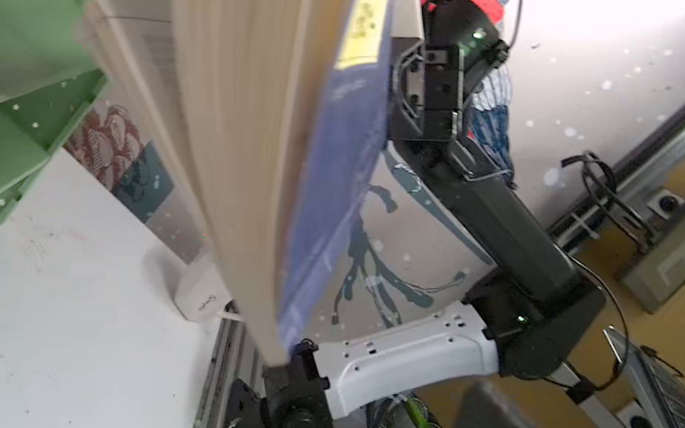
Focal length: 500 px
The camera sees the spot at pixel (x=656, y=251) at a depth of 76.3 centimeters.
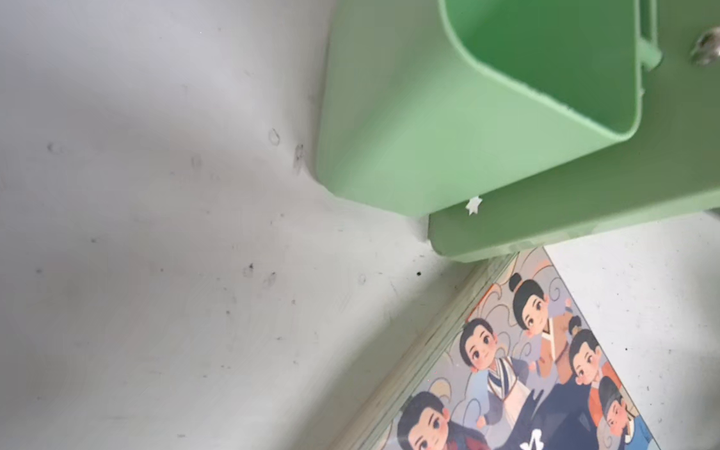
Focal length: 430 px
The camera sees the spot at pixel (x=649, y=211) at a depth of 10.9 centimeters.
